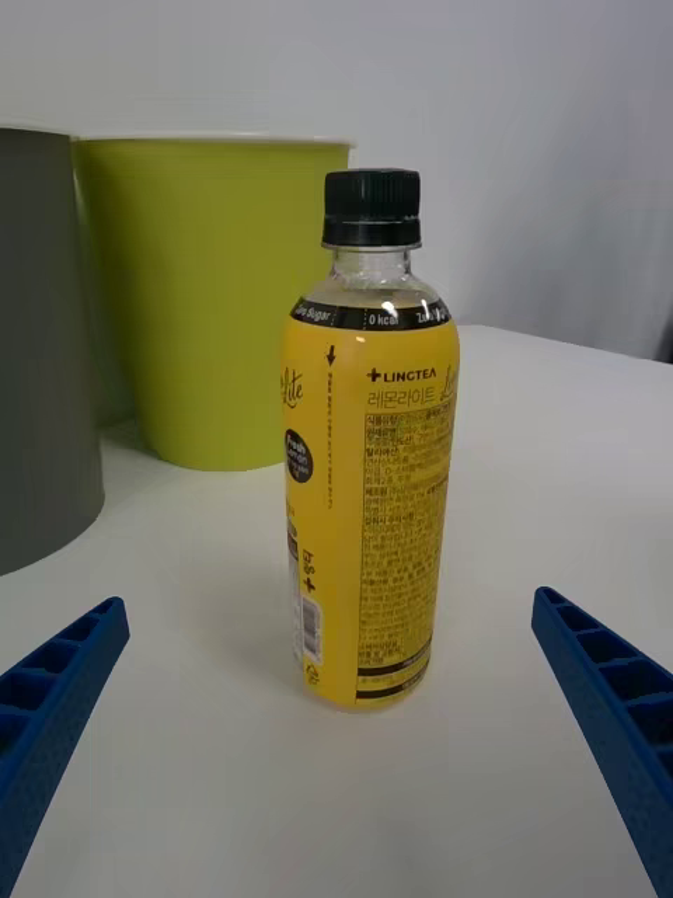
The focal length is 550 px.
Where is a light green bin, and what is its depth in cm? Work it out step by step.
Position in the image: (211, 289)
Opposite edges: (214, 141), (214, 470)
Apparent size = 470 - 141 = 329 px
True size ≈ 22.4 cm
Distance = focal length · true size / apparent size = 550 · 22.4 / 329 = 37.4 cm
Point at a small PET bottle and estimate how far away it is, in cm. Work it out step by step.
Position in the image: (368, 462)
Opposite edges: (283, 439), (452, 439)
Apparent size = 452 - 283 = 169 px
True size ≈ 5.9 cm
Distance = focal length · true size / apparent size = 550 · 5.9 / 169 = 19.2 cm
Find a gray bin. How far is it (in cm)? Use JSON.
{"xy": [35, 350], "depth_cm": 28.4}
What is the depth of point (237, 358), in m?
0.385
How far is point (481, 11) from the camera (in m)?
0.620
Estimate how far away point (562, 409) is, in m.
0.530
